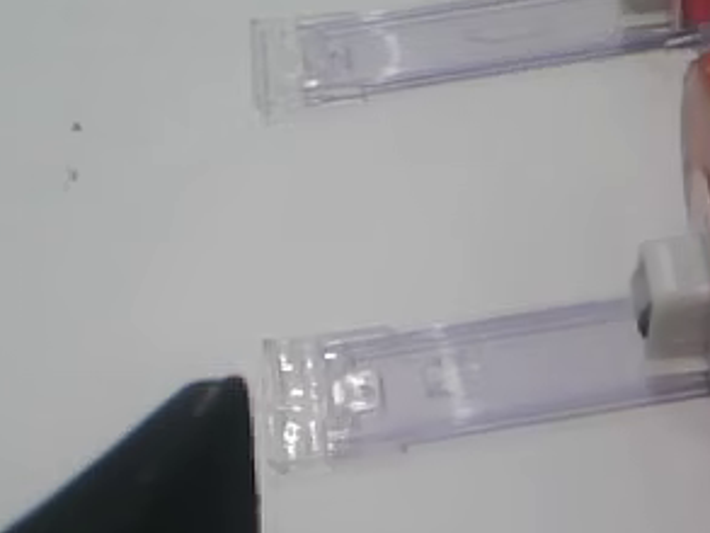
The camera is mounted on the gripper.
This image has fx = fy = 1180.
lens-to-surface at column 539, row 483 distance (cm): 32.2
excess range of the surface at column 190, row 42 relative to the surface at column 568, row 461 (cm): 10.2
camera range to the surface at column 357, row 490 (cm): 33.1
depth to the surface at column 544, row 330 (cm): 34.4
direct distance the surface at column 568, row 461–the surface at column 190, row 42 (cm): 20.3
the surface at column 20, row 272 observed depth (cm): 38.7
